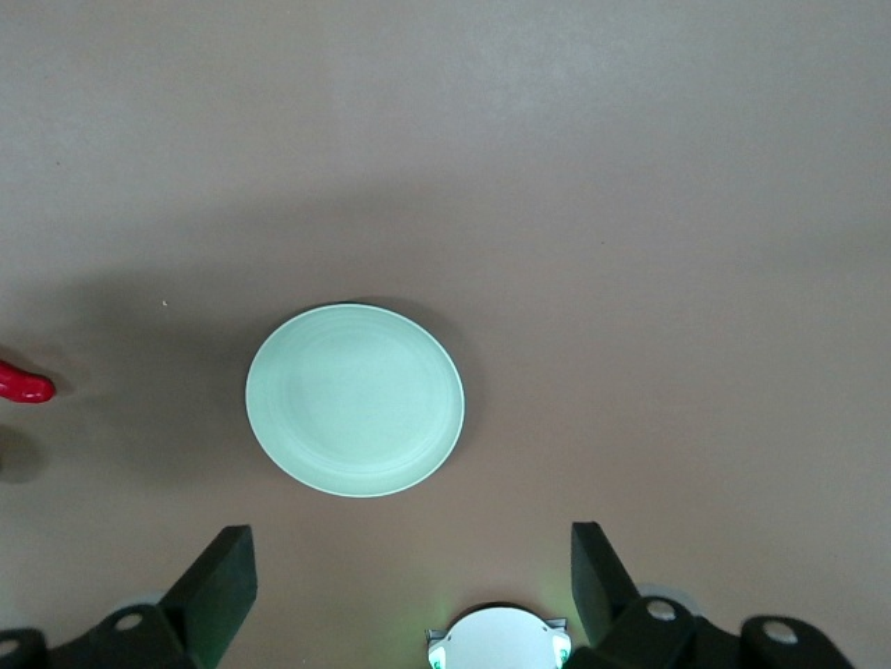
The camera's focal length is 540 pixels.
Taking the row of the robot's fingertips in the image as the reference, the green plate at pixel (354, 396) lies above it.
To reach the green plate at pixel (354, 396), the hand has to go left.
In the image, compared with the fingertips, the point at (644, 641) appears lower.
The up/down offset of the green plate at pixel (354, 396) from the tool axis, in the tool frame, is 5.0 centimetres down.
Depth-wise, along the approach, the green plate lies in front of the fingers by 40.4 centimetres.
